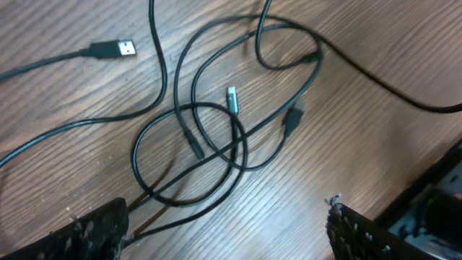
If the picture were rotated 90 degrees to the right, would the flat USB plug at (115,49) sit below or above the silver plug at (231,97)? above
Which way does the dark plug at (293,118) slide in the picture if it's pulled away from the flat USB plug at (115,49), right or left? right
